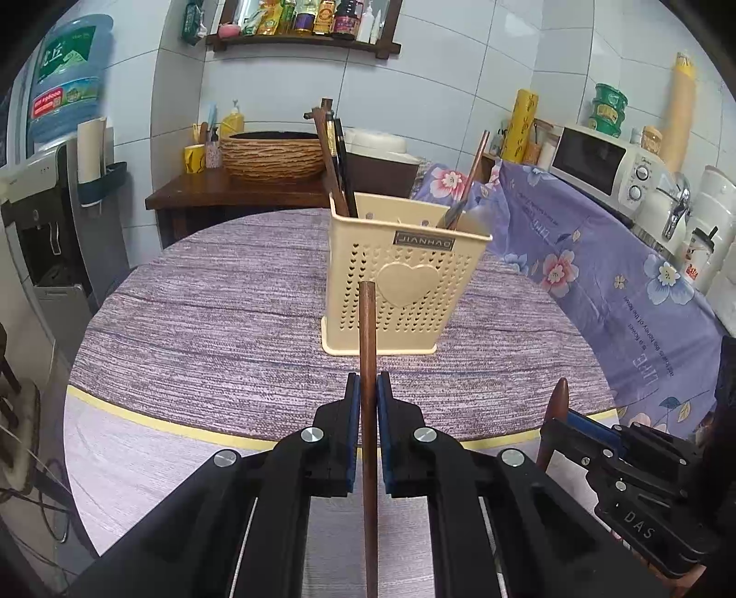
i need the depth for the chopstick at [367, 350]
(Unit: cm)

12.0 centimetres.

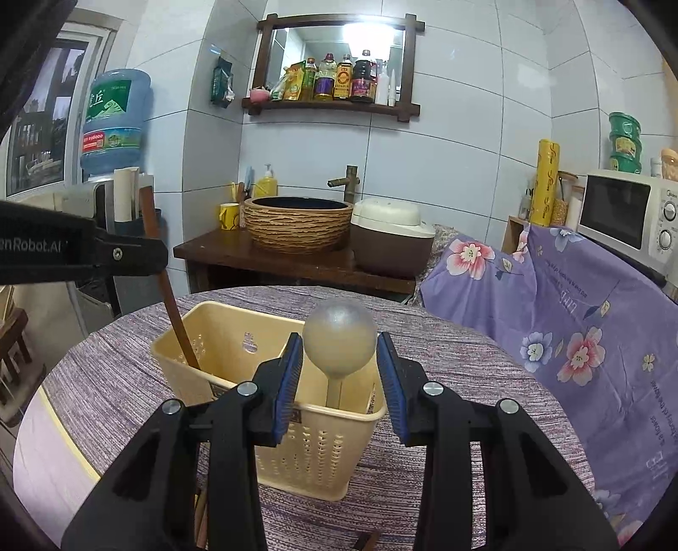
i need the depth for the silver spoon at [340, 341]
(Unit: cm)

11.7 centimetres.

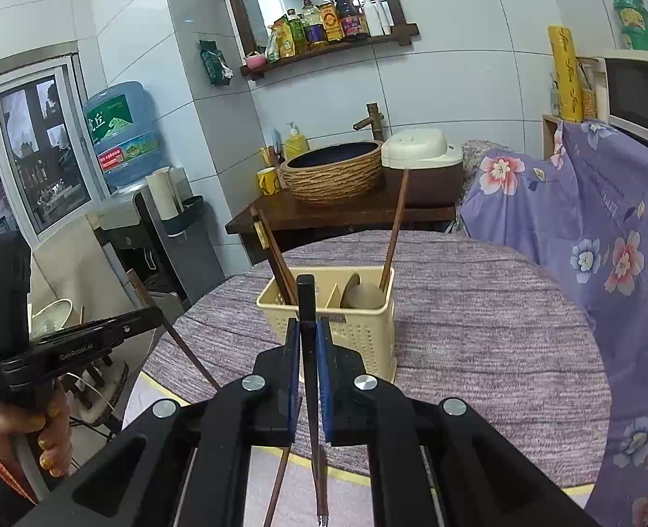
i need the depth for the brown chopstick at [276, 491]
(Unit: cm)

24.7 centimetres.

